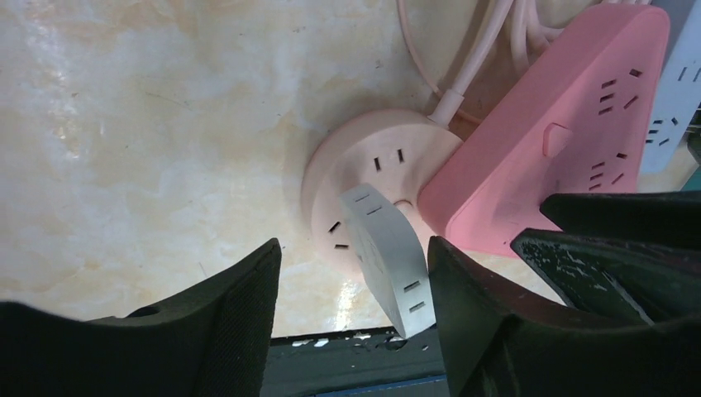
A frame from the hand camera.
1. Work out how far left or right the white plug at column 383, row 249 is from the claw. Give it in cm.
1.1 centimeters to the right
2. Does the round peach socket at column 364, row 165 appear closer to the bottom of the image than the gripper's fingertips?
no
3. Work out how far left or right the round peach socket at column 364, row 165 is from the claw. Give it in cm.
0.4 centimeters to the right
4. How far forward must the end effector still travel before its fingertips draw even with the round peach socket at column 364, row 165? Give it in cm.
4.5 centimeters
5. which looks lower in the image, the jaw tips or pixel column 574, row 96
the jaw tips
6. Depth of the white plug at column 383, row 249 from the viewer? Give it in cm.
14.0 centimeters
